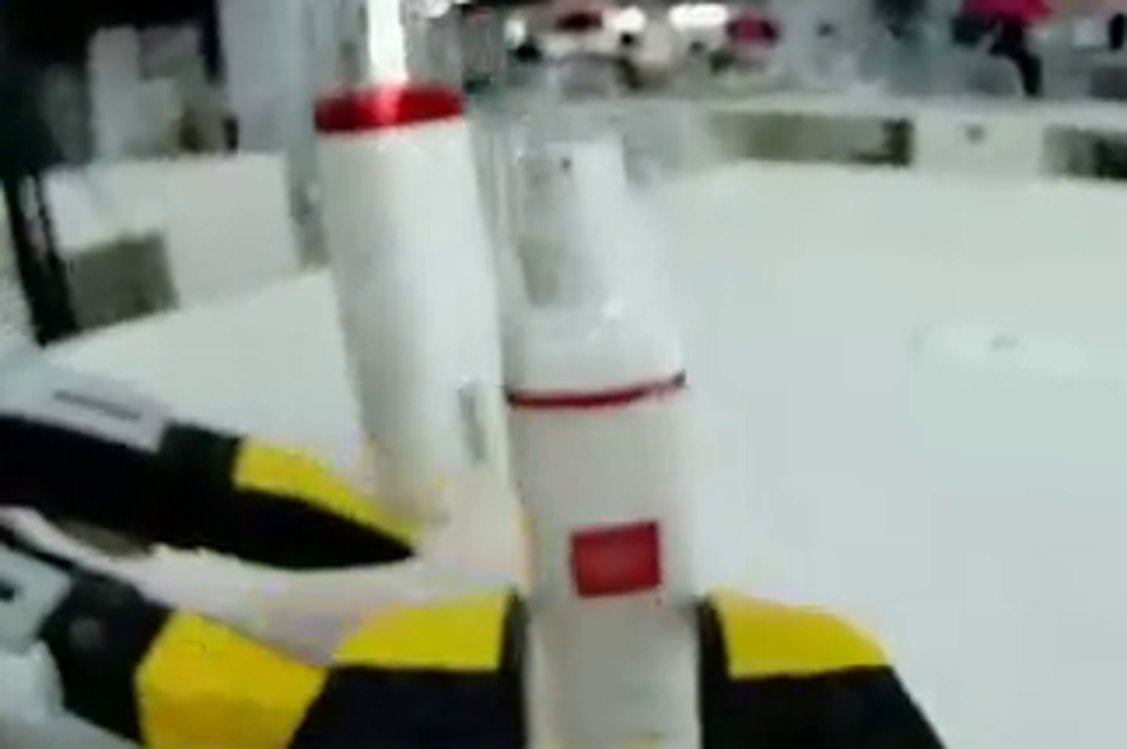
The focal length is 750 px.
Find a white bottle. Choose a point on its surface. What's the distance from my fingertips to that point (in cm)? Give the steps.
Where the fingertips would meet: at (683, 577), depth ≈ 12.8 cm
White bottle: at (400, 194), depth ≈ 19.1 cm
Forward = object depth - fingertip depth = 19.1 - 12.8 = 6.3 cm
Right of the fingertips ≈ -7.0 cm
Down from the fingertips ≈ -7.7 cm
Distance = √(forward² + right² + down²) = √(6.3² + (-7.0)² + (-7.7)²) = 12.2 cm
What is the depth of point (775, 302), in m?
0.404
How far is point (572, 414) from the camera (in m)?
0.110
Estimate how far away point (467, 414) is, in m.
0.215
